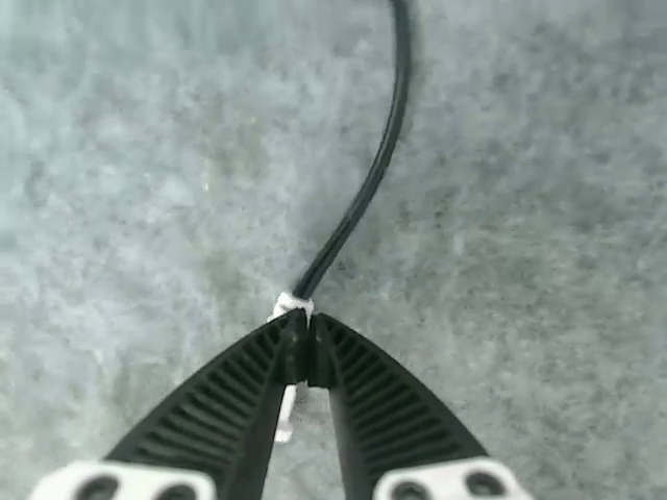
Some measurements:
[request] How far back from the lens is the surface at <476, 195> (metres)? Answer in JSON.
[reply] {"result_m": 0.122}
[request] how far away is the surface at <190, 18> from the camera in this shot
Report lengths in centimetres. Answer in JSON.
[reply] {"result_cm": 10.9}
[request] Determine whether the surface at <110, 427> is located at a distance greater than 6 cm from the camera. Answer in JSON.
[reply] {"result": true}
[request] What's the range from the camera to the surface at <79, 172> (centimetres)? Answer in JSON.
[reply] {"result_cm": 11.8}
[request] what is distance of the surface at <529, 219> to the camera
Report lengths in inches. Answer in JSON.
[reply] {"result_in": 4.9}
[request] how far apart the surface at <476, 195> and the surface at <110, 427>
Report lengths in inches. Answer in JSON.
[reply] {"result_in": 4.8}
